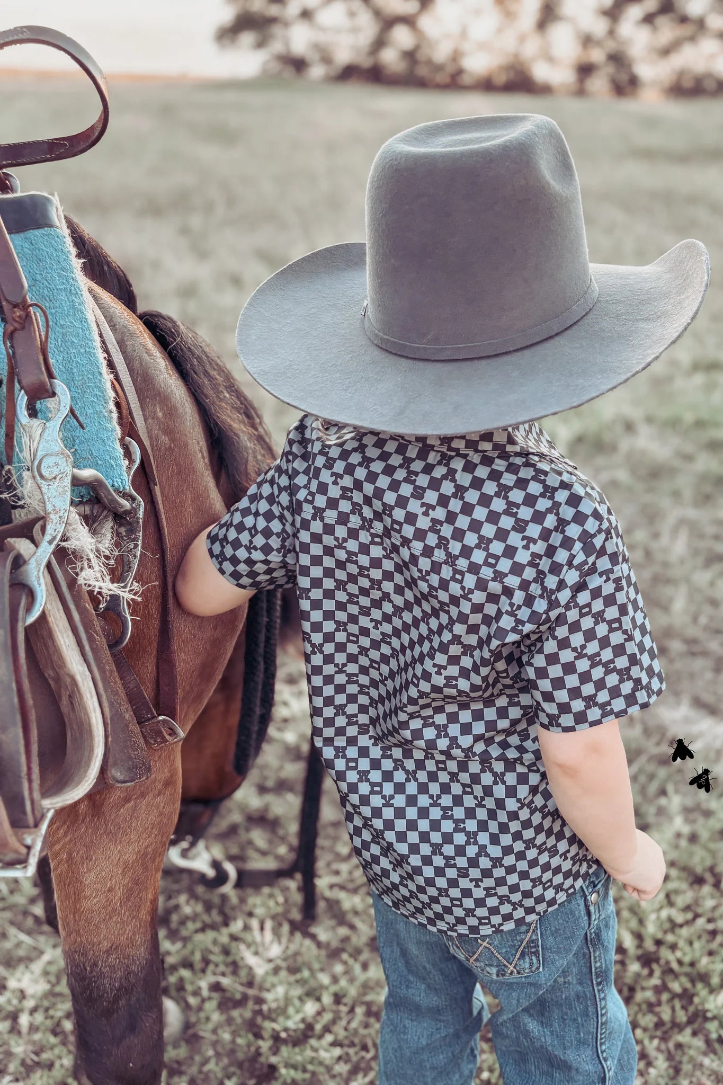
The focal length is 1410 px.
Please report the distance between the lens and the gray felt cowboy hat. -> About 98.9 centimetres
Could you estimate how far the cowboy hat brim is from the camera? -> About 97.9 centimetres
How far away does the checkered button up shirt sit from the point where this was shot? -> About 103.0 centimetres
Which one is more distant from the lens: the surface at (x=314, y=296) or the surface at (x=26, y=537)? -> The surface at (x=314, y=296)
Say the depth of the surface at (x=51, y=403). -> About 100.0 centimetres
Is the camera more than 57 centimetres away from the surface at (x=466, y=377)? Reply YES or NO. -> YES
